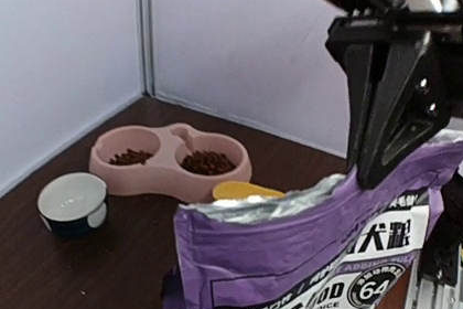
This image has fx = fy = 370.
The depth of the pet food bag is 19 cm.
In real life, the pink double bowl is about 29 cm long.
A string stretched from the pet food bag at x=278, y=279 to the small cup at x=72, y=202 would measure 47 cm.
